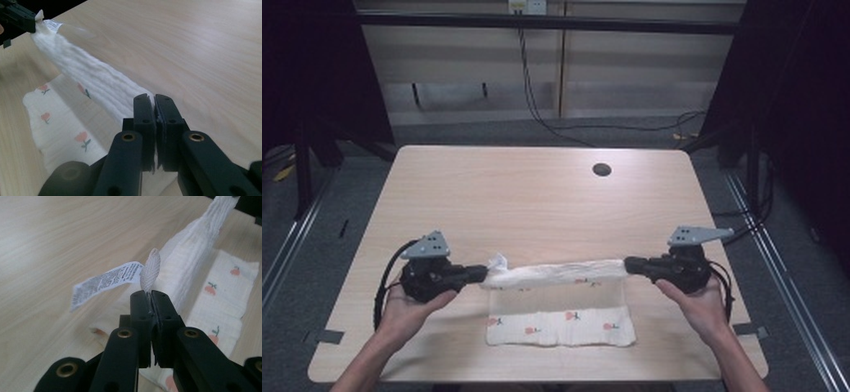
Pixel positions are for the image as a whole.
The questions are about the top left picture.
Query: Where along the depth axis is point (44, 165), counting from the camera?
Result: About 22.4 centimeters
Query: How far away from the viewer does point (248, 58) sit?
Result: About 25.4 centimeters
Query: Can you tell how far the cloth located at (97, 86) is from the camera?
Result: About 17.9 centimeters
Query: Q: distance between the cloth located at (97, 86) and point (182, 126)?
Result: About 11.9 centimeters
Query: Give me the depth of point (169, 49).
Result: About 31.1 centimeters
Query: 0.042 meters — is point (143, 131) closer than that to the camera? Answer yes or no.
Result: No
